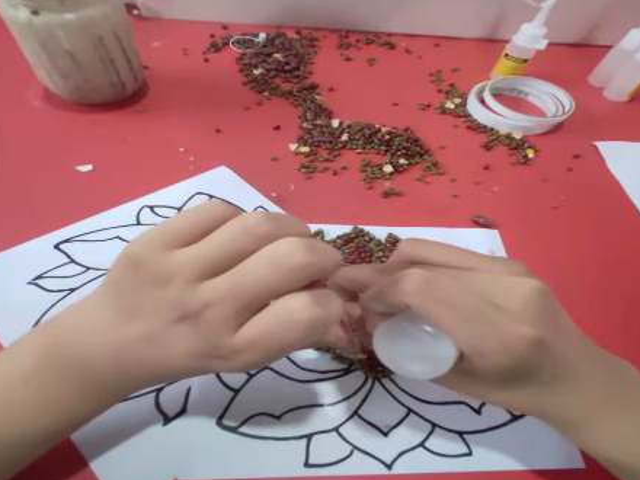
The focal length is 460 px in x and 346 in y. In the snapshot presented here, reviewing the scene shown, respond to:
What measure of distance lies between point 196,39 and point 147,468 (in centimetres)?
50.3

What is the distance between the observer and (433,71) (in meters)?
0.486

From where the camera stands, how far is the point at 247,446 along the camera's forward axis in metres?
0.233

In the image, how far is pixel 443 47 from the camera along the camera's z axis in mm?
522

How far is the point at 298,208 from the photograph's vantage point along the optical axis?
13.45 inches

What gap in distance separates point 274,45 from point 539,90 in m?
0.275

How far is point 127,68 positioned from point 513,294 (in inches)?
14.72

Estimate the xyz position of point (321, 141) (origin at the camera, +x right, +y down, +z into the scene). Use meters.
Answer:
(0.001, -0.111, 0.390)

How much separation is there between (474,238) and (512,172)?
106 mm

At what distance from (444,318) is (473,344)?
0.015m

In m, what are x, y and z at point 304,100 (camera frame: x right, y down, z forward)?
(-0.014, -0.174, 0.430)

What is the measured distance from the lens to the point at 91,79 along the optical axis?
0.359 metres

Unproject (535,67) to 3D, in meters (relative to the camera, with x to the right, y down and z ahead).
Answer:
(0.250, -0.264, 0.524)

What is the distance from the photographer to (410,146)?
39.4cm

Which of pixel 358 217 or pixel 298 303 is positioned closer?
pixel 298 303

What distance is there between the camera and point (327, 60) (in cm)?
47.9

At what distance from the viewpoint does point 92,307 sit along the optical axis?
0.577ft

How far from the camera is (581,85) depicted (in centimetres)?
49.6

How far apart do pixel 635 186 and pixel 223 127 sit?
365 millimetres
